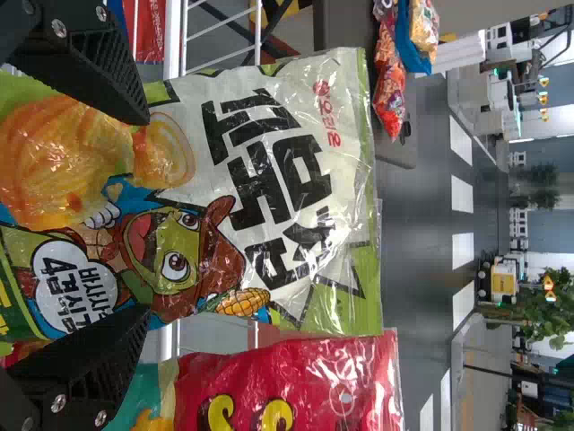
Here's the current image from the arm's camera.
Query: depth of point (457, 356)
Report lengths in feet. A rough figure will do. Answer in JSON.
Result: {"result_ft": 16}
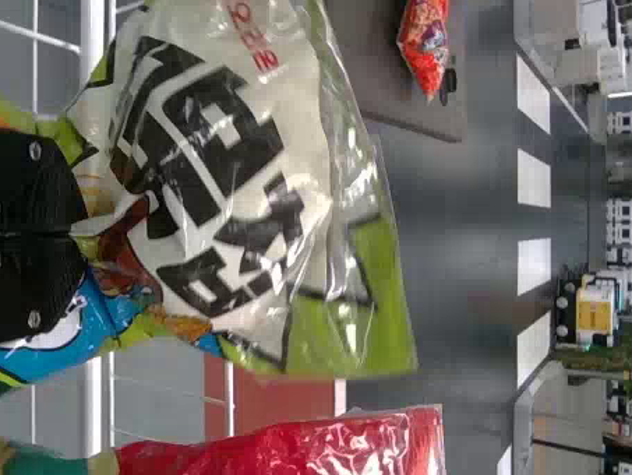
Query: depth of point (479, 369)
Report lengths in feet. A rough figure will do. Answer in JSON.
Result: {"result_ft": 15}
